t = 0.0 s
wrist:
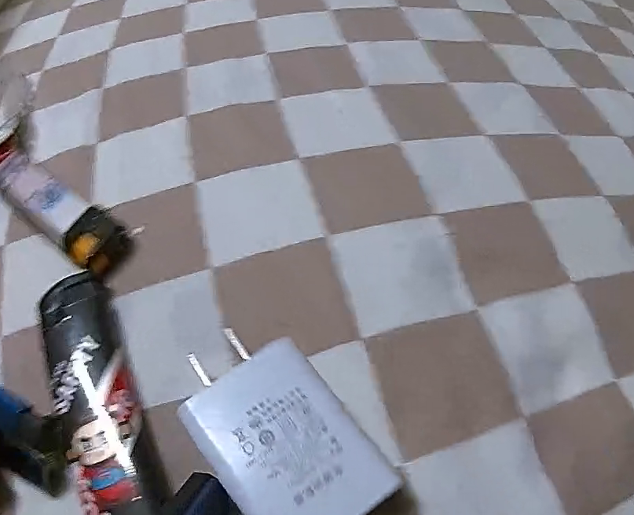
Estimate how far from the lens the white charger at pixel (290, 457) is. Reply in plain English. The estimated depth of the white charger at pixel (290, 457) from the camera is 4.0 inches.
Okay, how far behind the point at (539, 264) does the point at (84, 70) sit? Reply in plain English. The depth of the point at (84, 70) minus the depth of the point at (539, 264) comes out to 2.3 inches.
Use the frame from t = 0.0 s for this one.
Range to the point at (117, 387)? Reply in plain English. Judging by eye, the point at (117, 387) is 4.8 inches from the camera.
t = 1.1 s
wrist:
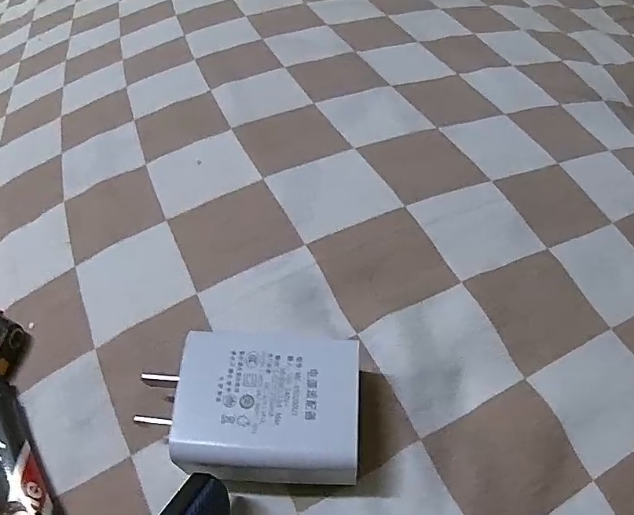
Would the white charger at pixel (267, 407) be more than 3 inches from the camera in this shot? yes
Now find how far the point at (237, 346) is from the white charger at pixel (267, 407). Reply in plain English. distance from the white charger at pixel (267, 407) to the point at (237, 346) is roughly 0.7 inches
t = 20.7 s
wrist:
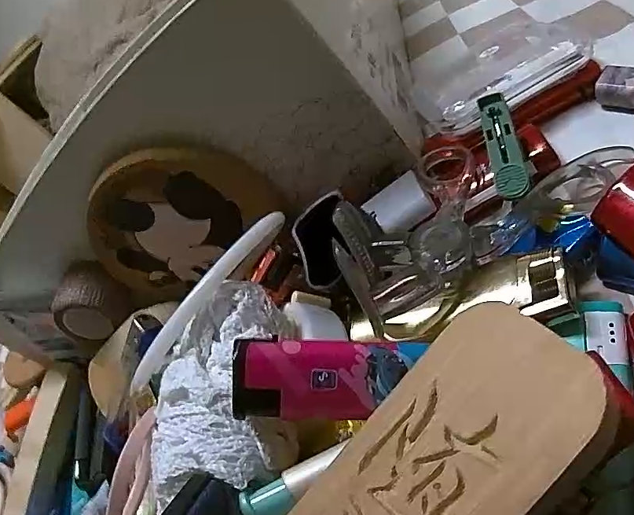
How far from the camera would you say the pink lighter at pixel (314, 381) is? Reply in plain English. From where the picture was taken, the pink lighter at pixel (314, 381) is about 4.4 inches away.
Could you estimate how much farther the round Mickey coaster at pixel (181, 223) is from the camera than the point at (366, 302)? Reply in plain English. The extra depth of the round Mickey coaster at pixel (181, 223) over the point at (366, 302) is 3.0 inches.
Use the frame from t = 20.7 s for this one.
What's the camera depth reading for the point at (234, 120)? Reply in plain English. Measured from the camera, the point at (234, 120) is 6.9 inches away.
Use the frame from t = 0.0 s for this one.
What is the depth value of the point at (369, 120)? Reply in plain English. Measured from the camera, the point at (369, 120) is 7.6 inches away.
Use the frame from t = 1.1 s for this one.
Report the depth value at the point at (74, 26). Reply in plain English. The point at (74, 26) has a depth from the camera of 12.0 inches.
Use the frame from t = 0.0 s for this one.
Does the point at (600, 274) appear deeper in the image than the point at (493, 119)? no
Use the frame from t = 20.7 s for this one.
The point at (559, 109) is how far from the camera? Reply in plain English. Measured from the camera, the point at (559, 109) is 6.5 inches away.
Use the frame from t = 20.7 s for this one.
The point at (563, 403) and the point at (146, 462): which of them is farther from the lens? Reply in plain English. Seen from the camera, of the point at (563, 403) and the point at (146, 462) the further one is the point at (146, 462).
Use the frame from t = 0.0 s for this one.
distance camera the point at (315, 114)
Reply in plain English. The camera sees the point at (315, 114) at a depth of 7.7 inches.
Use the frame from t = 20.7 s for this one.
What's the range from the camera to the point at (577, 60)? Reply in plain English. From where the picture was taken, the point at (577, 60) is about 6.1 inches away.
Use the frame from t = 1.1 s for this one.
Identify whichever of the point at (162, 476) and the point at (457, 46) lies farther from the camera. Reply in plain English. In terms of distance to the camera, between the point at (162, 476) and the point at (457, 46) the larger belongs to the point at (457, 46).
